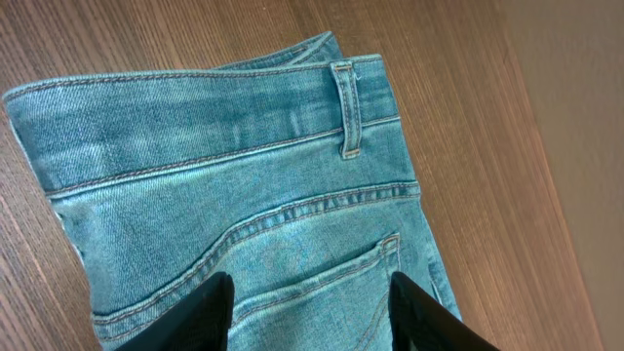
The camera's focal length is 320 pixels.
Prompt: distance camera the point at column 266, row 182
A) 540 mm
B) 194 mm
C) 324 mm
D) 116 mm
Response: B)

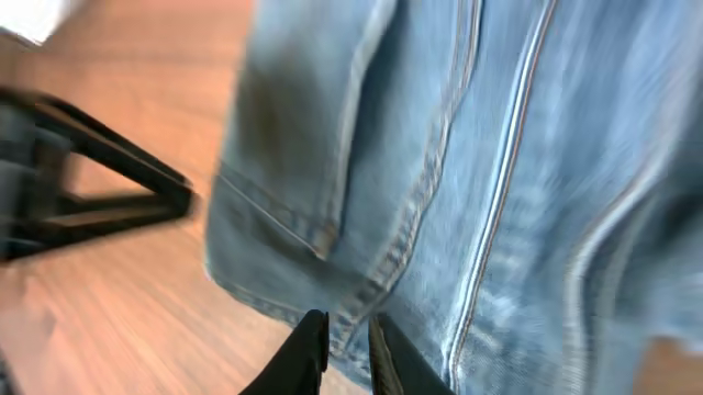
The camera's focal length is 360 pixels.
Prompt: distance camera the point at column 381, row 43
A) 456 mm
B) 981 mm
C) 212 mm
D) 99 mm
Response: C)

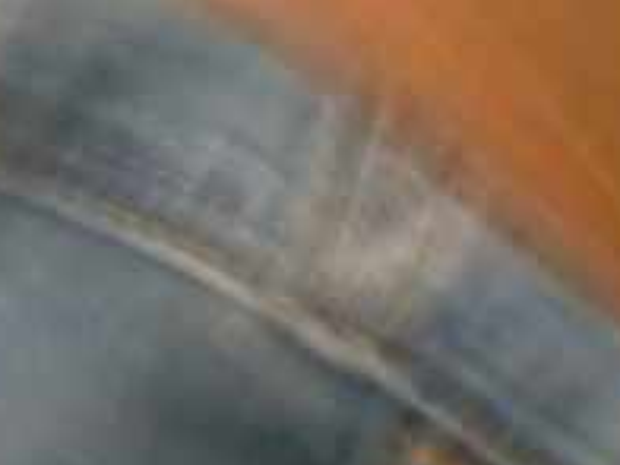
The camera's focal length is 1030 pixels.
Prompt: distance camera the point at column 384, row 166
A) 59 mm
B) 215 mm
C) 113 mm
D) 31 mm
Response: C)

